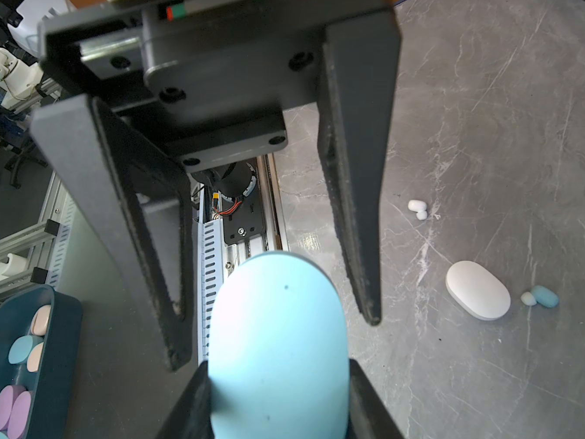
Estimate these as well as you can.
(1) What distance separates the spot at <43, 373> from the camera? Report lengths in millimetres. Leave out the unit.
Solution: 419
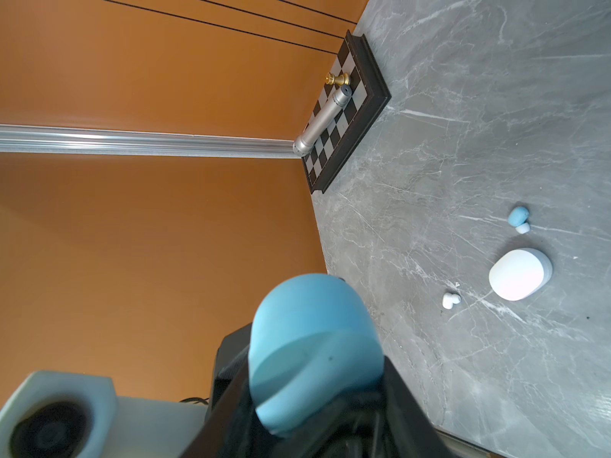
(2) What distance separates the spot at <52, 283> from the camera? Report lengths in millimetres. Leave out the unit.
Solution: 574
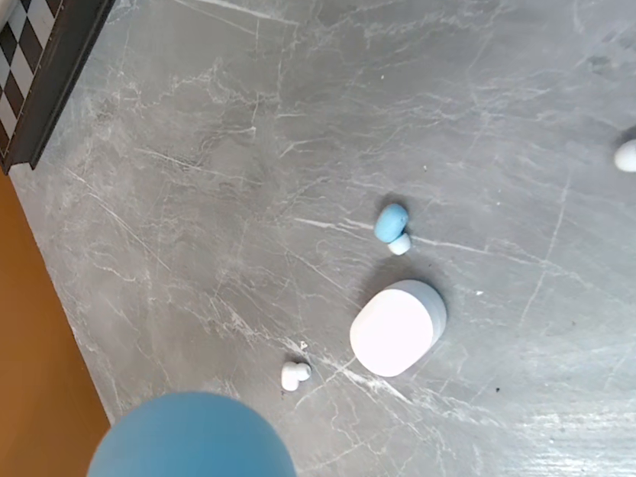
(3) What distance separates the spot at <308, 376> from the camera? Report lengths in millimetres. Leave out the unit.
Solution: 391
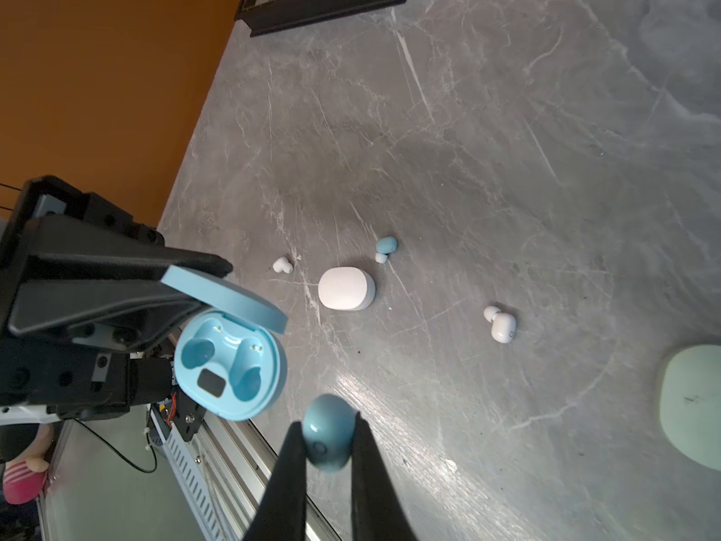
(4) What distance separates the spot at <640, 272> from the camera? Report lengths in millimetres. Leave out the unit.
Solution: 222
